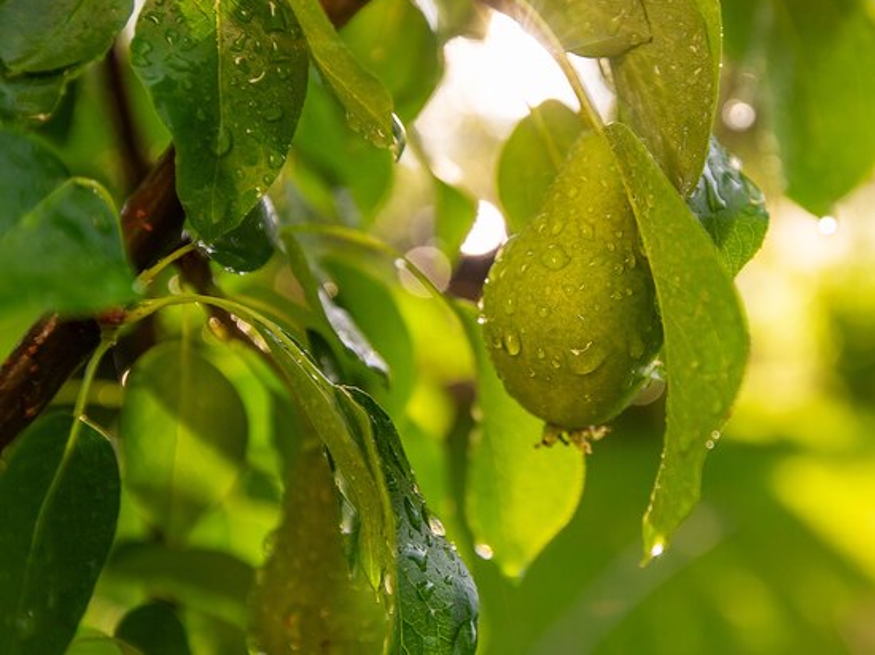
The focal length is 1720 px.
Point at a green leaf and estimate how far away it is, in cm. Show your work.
Pixel: (686, 334)
Endpoints: (622, 124), (664, 547)
Apparent span = √((664 − 622)² + (547 − 124)²) = 425 px
Physical span ≈ 6.9 cm
Depth = focal length × physical span / apparent span = 1720 × 6.9 / 425 = 27.9 cm
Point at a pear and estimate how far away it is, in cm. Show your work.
Pixel: (575, 298)
Endpoints: (562, 431), (591, 132)
Apparent span = √((591 − 562)² + (431 − 132)²) = 300 px
Physical span ≈ 5.6 cm
Depth = focal length × physical span / apparent span = 1720 × 5.6 / 300 = 32.1 cm
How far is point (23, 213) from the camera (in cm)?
26.4
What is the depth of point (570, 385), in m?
0.323
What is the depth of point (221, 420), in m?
0.424
